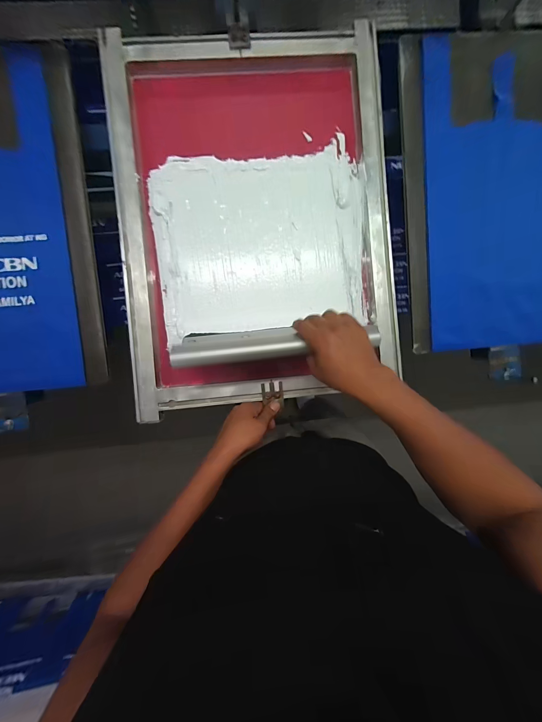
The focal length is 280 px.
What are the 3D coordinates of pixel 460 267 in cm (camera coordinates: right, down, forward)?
(43.0, -21.1, 64.2)

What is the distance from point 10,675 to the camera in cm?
104.4

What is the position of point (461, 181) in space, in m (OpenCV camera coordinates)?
(0.403, -0.379, 0.598)

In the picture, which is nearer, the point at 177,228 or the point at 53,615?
the point at 177,228

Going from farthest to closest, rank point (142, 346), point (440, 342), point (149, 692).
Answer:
1. point (440, 342)
2. point (142, 346)
3. point (149, 692)

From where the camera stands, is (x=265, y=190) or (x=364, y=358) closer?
(x=364, y=358)

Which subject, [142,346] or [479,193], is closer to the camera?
[142,346]

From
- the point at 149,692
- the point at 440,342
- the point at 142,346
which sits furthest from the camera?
the point at 440,342

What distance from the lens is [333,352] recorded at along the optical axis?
358mm

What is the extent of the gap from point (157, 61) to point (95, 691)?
32.27 inches

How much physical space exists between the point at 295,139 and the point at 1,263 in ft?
1.935

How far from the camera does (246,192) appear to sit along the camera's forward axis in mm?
519

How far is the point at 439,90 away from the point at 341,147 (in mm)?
231

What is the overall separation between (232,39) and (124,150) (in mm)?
265

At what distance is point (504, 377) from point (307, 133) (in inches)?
24.67

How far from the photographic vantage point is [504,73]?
54.9 cm

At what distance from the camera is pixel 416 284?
55.6 centimetres

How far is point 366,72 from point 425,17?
129.0cm

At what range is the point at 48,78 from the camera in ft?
1.591

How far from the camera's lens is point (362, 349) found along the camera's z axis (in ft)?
1.168

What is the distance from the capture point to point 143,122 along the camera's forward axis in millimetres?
496

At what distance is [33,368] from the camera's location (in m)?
0.564

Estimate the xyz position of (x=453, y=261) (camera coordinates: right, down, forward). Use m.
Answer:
(0.419, -0.229, 0.652)
